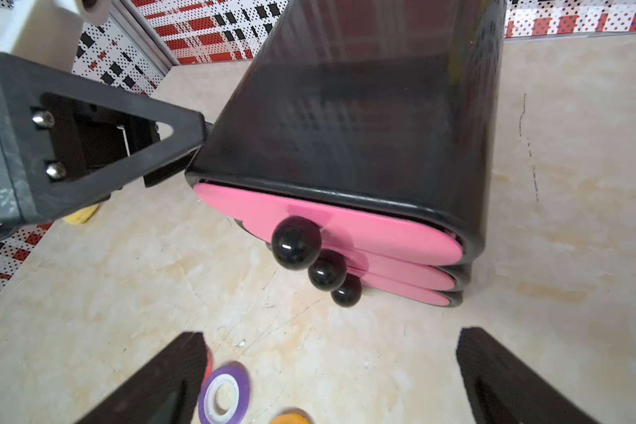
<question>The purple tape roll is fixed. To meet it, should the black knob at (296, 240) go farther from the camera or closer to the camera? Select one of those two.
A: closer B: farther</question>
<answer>B</answer>
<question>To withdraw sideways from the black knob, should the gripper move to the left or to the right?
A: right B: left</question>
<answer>A</answer>
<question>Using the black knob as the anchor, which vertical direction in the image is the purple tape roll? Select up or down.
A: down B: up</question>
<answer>A</answer>
